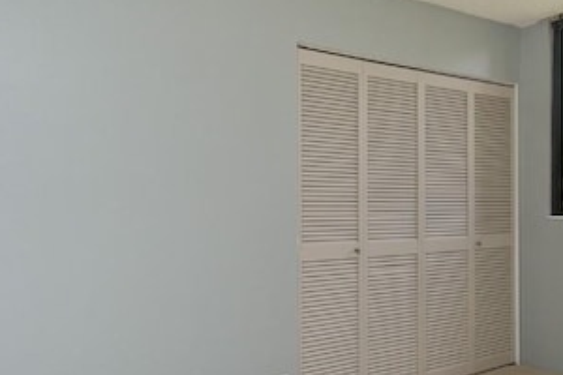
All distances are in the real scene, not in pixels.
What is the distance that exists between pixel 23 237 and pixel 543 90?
342 centimetres

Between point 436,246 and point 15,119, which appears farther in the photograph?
point 436,246

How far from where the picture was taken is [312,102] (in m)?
3.30

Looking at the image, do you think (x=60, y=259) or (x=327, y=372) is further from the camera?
(x=327, y=372)

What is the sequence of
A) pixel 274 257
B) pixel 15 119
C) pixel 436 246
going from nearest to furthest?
pixel 15 119 < pixel 274 257 < pixel 436 246

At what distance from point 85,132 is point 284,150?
1.01m

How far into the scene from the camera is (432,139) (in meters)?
3.79

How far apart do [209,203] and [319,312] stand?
94 cm

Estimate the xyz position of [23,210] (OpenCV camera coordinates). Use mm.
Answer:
(-1042, 101, 2491)

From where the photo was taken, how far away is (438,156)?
381 centimetres

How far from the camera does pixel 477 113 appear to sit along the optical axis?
4.00 m

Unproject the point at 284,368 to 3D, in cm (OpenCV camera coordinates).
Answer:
(3, 98, 311)

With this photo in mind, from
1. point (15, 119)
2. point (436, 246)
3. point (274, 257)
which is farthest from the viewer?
point (436, 246)

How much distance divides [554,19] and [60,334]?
3.64 meters

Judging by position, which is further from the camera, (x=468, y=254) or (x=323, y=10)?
(x=468, y=254)

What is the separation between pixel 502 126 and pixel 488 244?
875mm

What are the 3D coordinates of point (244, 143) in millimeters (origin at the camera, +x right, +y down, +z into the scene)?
(-174, -222, 3014)

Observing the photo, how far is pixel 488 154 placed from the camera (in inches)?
159

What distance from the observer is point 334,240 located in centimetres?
336

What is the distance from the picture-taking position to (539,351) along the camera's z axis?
157 inches

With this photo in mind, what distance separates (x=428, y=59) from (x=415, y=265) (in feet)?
4.43

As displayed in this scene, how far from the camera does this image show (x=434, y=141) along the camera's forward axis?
12.4 ft

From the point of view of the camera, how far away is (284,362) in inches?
123
